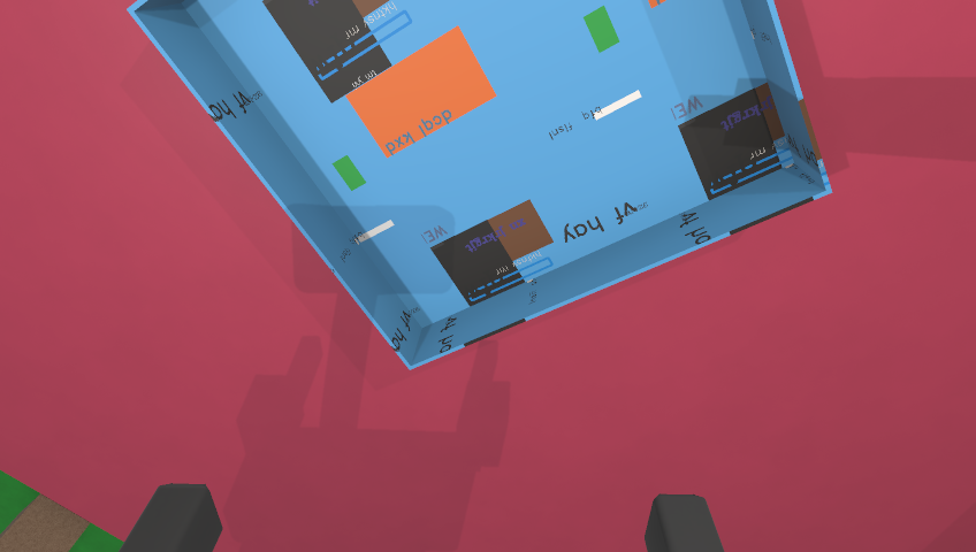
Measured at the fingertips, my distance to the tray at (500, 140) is 287 mm.
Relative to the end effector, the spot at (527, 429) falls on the right.
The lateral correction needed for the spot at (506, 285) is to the right.
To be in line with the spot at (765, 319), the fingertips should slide 206 mm right.
